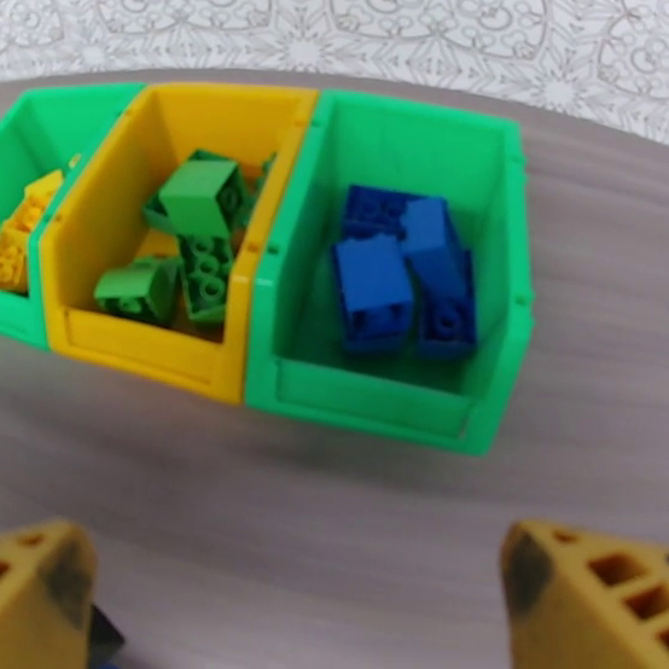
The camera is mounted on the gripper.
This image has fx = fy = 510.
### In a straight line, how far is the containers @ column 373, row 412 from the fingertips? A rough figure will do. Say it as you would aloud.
Fourteen centimetres

